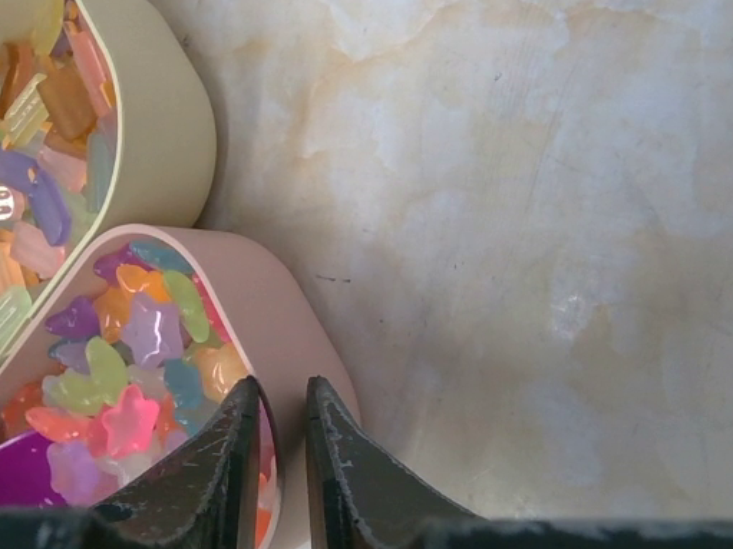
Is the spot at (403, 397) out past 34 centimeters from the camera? no
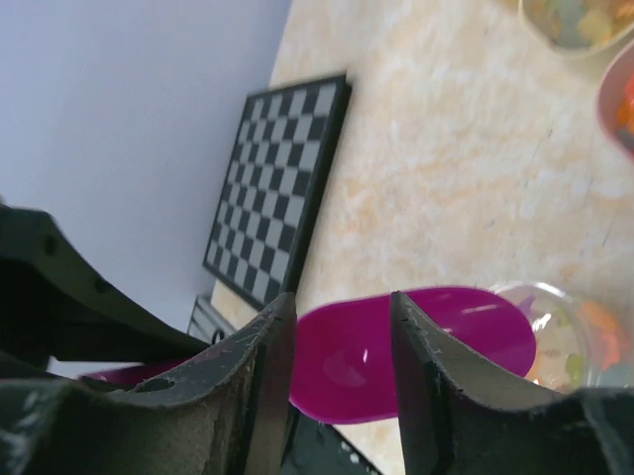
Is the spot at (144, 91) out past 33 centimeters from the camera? yes
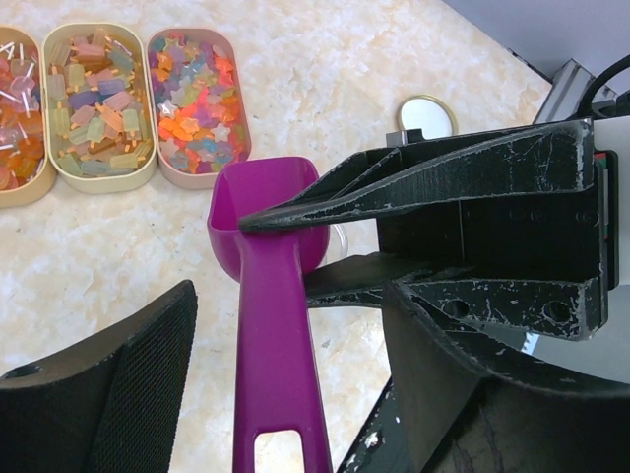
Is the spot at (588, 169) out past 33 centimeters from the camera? no
